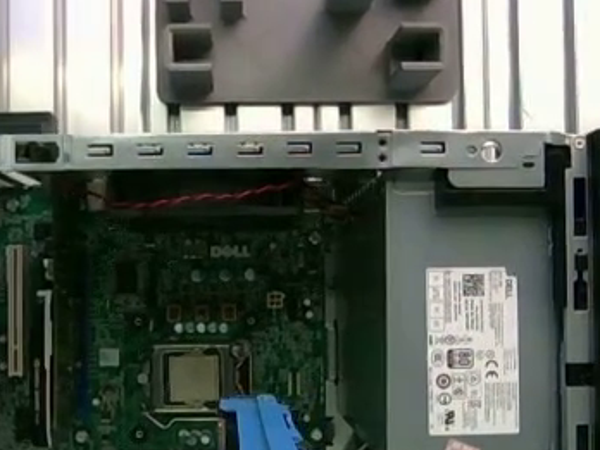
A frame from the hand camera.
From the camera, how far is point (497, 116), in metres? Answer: 0.500 metres
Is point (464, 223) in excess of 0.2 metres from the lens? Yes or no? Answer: Yes
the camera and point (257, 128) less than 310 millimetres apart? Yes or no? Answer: No
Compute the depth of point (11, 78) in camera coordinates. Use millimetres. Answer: 463 millimetres
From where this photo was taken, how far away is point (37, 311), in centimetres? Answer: 37.7 centimetres
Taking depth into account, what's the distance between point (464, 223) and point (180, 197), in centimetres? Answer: 13.2 centimetres
